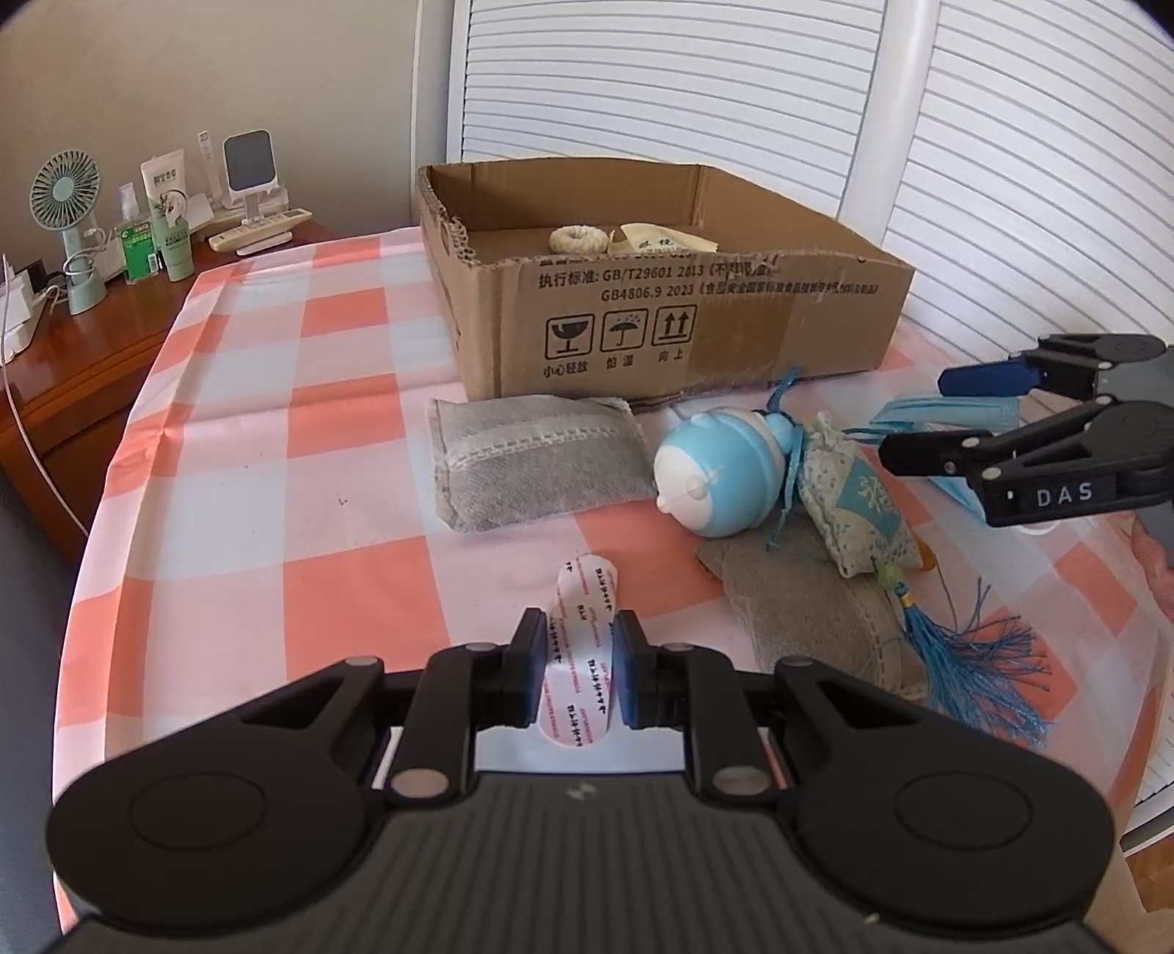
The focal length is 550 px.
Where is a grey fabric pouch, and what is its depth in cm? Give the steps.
Position in the image: (540, 455)
Opposite edges: (433, 467), (644, 448)
Size in the image = √((644 − 433)² + (467 − 448)²) = 212 px
True size ≈ 8.3 cm
Distance from the camera = focal length × true size / size in the image = 550 × 8.3 / 212 = 21.5 cm
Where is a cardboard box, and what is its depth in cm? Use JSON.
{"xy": [792, 289], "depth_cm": 23.5}
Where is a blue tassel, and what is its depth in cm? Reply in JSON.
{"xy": [976, 677], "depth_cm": 15.8}
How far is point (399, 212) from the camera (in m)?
0.918
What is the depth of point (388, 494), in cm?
20.6
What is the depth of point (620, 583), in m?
0.186
